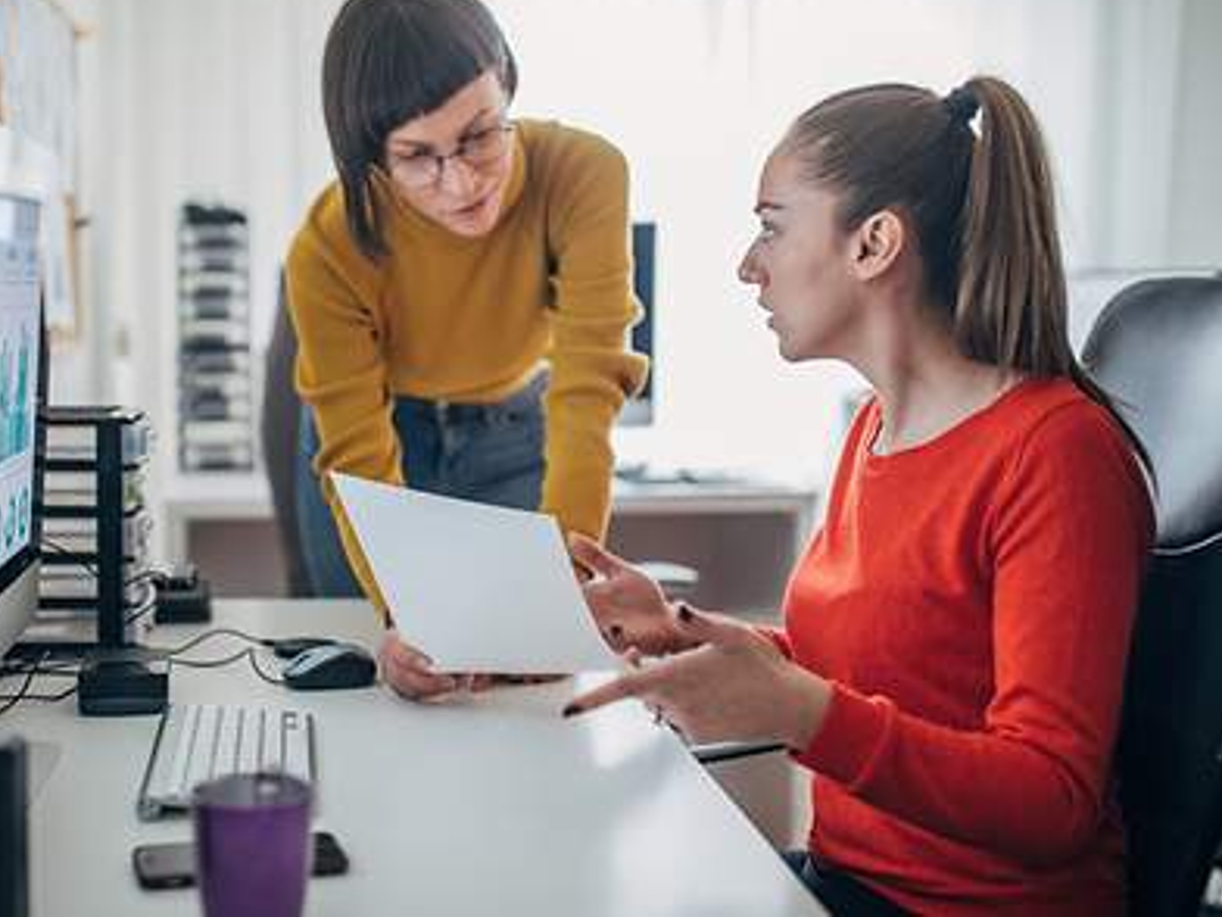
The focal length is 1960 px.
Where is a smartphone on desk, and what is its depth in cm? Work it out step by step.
Pixel: (182, 862)
Endpoints: (132, 865), (347, 856)
Size in pixels = √((347 − 132)² + (865 − 856)²) = 215 px
Actual size ≈ 15.0 cm
Depth = focal length × actual size / size in pixels = 1960 × 15.0 / 215 = 136.7 cm
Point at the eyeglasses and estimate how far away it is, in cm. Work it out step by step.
Pixel: (466, 151)
Endpoints: (394, 179), (515, 129)
Size in pixels = √((515 − 394)² + (179 − 129)²) = 131 px
Actual size ≈ 13.5 cm
Depth = focal length × actual size / size in pixels = 1960 × 13.5 / 131 = 202.0 cm
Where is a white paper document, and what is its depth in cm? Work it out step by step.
Pixel: (475, 581)
Endpoints: (331, 478), (612, 669)
Size in pixels = √((612 − 331)² + (669 − 478)²) = 340 px
Actual size ≈ 29.2 cm
Depth = focal length × actual size / size in pixels = 1960 × 29.2 / 340 = 168.3 cm
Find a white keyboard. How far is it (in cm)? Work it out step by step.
Pixel: (222, 750)
Endpoints: (144, 771), (313, 725)
Size in pixels = √((313 − 144)² + (771 − 725)²) = 175 px
Actual size ≈ 14.4 cm
Depth = focal length × actual size / size in pixels = 1960 × 14.4 / 175 = 161.3 cm
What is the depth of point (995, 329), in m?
1.648
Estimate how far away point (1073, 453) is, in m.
1.543
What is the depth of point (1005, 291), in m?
1.633
